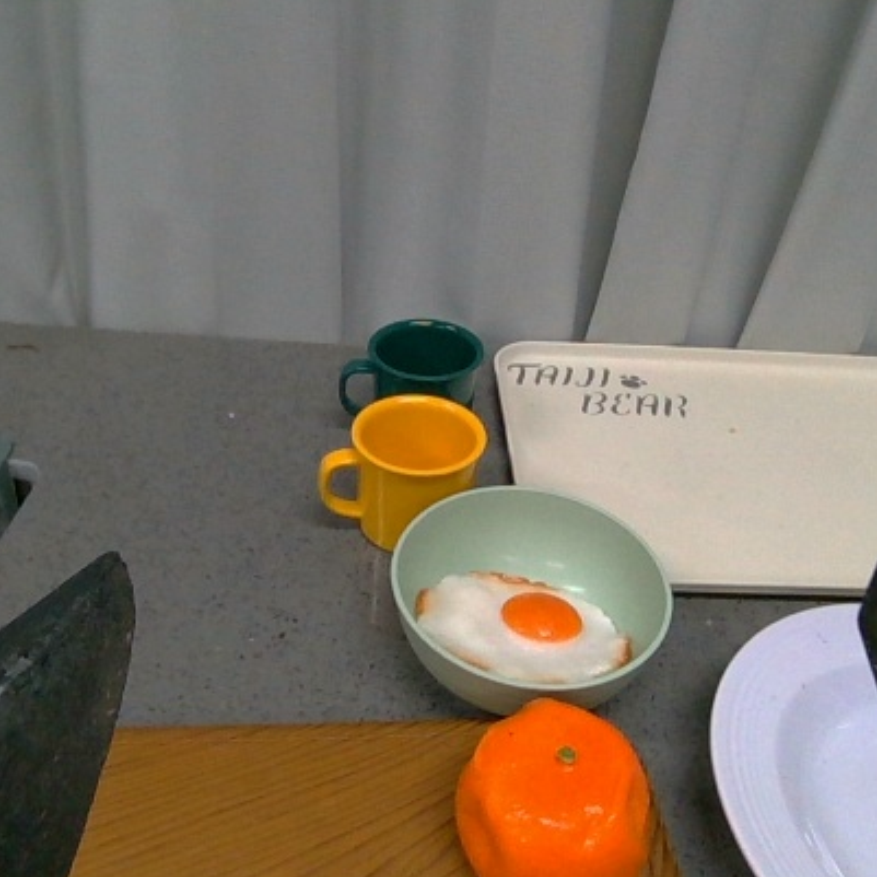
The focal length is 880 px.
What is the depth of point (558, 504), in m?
0.478
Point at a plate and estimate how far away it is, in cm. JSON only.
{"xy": [827, 819], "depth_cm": 38.3}
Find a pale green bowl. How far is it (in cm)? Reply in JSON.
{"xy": [525, 532], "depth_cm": 48.4}
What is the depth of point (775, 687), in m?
0.413
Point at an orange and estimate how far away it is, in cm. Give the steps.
Pixel: (554, 801)
Edge pixels: (455, 807), (650, 807)
Span in the image = 650 − 455 = 195 px
True span ≈ 7.3 cm
Depth = focal length × true span / span in the image = 880 × 7.3 / 195 = 32.9 cm
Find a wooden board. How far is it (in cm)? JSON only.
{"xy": [228, 829], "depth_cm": 35.4}
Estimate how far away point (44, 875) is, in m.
0.082
